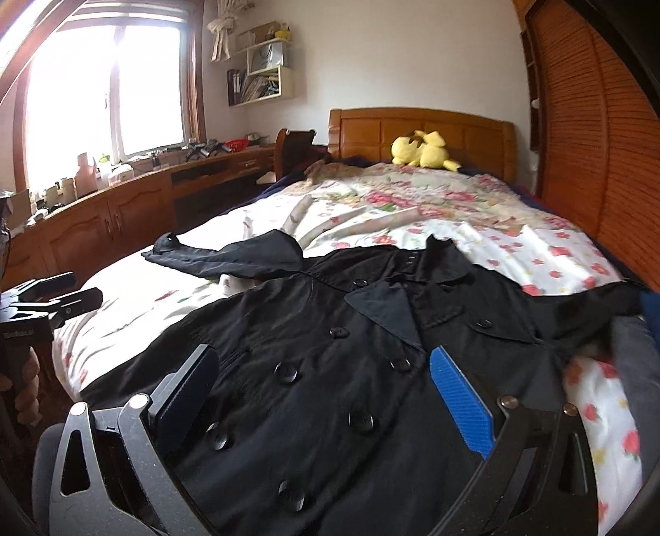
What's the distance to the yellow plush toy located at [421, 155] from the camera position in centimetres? 137.6
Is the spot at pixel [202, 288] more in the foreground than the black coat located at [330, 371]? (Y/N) N
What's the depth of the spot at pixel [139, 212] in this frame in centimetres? 93.3
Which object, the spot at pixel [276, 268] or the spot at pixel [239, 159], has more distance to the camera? spot at pixel [239, 159]
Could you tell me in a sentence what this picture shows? A gripper with two jaws faces a black buttoned coat spread out on a bed with a floral and strawberry-patterned cover, in a bedroom with wooden furniture and a bright window.
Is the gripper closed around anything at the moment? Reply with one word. No
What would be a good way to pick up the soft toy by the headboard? Grasp it gently around its body and lift it without pulling on its ears or limbs.
